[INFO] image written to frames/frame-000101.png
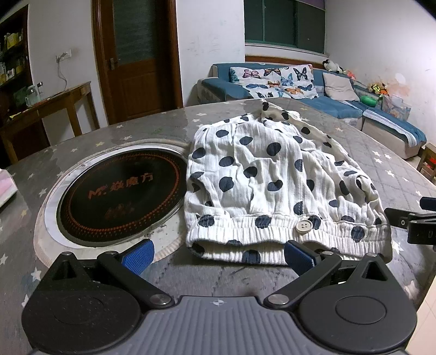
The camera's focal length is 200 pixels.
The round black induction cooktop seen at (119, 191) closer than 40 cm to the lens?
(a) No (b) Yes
b
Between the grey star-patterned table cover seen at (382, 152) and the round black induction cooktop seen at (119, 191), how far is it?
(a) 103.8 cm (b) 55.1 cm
b
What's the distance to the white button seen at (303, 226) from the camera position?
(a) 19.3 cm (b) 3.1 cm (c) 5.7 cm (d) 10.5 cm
a
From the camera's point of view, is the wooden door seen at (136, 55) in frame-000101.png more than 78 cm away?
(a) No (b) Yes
b
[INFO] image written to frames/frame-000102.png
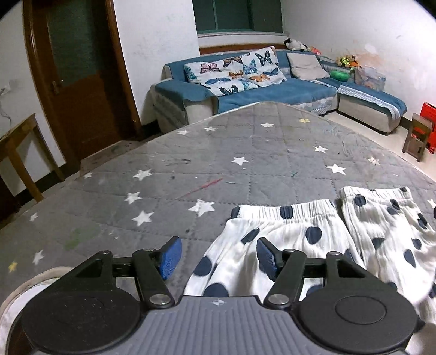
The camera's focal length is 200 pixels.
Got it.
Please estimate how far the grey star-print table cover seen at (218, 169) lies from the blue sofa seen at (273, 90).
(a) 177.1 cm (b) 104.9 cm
a
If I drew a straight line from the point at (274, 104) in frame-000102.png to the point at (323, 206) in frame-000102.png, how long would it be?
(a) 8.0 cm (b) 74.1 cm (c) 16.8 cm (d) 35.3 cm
d
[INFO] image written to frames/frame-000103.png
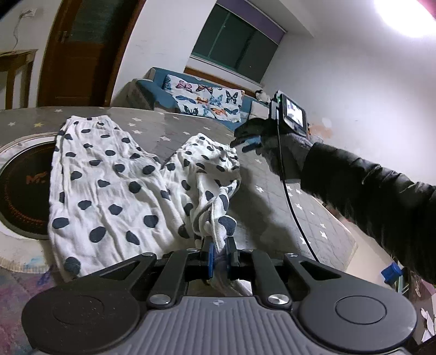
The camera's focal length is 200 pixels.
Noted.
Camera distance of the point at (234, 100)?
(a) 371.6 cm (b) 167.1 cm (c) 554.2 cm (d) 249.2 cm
d
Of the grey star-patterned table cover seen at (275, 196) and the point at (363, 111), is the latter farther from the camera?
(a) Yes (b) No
a
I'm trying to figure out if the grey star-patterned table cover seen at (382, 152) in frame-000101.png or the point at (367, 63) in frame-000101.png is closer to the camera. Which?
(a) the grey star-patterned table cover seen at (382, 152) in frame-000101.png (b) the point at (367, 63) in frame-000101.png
a
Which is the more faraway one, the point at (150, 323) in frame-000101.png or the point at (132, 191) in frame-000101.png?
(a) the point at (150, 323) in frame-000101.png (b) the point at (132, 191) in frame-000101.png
b
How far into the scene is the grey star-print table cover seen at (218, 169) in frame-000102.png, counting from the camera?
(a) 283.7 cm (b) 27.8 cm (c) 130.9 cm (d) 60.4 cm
b
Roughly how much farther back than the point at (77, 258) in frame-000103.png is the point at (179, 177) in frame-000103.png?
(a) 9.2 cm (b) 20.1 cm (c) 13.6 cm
b
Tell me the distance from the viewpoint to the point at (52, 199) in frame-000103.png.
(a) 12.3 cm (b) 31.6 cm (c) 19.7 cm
c
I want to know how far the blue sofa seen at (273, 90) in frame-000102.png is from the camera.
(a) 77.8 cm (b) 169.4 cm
b
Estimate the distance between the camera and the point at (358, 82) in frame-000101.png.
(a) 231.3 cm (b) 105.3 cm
a
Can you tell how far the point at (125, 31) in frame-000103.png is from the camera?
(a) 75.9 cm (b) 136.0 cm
b
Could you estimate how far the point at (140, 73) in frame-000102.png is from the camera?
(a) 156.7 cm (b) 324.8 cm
a
